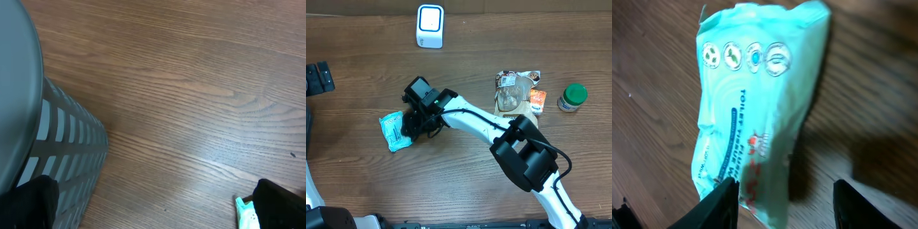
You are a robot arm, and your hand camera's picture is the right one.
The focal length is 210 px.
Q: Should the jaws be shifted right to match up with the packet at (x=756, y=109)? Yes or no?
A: no
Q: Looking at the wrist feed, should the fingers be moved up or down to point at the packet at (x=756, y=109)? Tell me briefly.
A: It's up.
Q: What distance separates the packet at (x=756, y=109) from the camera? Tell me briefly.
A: Roughly 96 mm.
